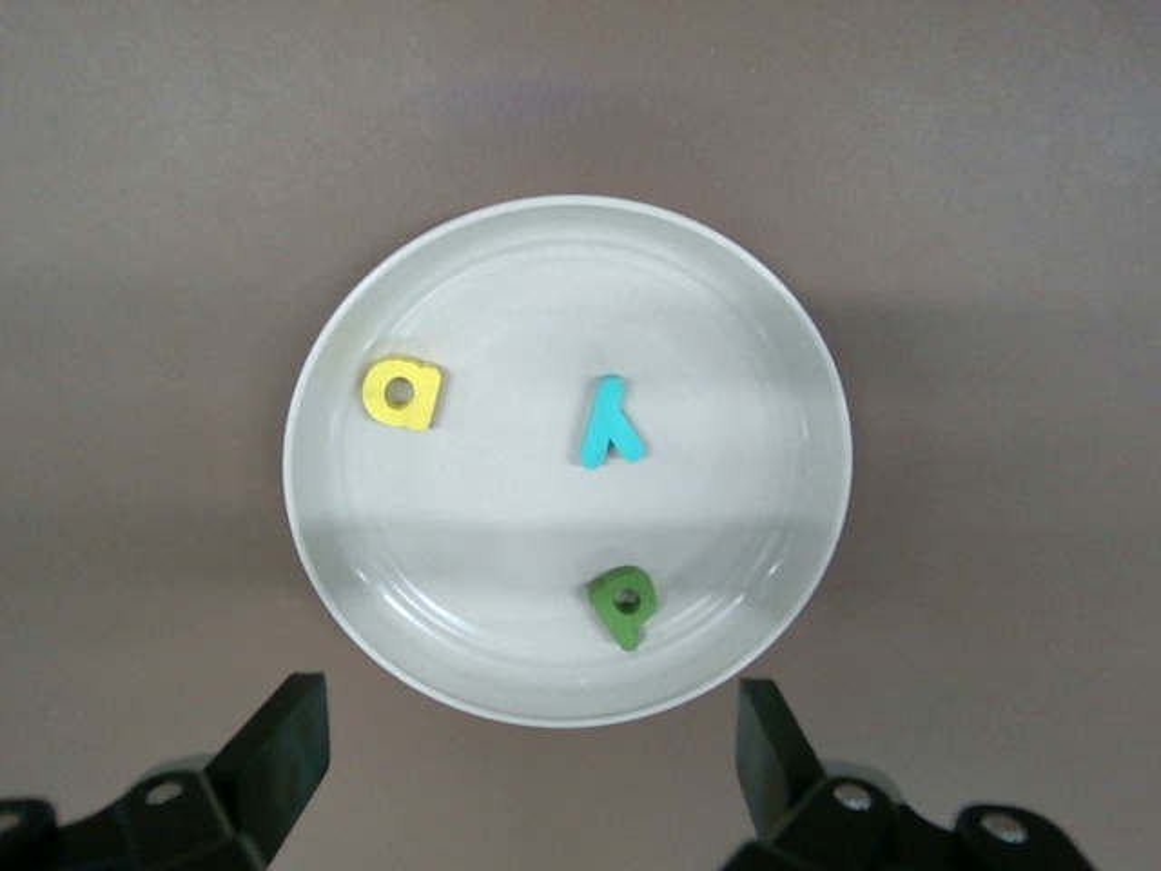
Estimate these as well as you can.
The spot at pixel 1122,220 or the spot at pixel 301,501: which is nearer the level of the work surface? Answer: the spot at pixel 1122,220
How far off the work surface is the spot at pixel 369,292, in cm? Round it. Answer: 3 cm
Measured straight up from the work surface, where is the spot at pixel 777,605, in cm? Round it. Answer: 2 cm
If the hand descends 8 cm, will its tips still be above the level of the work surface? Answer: yes
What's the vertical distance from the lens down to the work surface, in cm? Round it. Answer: 26 cm
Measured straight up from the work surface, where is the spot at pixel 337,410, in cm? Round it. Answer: 2 cm
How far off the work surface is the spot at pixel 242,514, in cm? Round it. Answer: 0 cm
